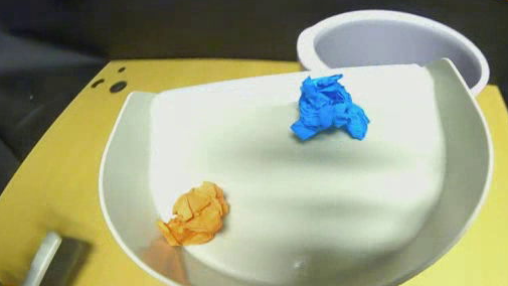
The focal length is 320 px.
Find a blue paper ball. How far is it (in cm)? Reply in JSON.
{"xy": [329, 108], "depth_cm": 17.2}
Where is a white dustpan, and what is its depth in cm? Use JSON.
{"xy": [299, 210], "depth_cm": 16.6}
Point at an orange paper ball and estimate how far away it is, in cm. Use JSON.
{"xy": [196, 215], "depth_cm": 16.7}
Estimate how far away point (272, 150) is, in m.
0.181
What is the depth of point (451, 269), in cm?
34.3
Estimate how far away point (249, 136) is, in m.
0.186
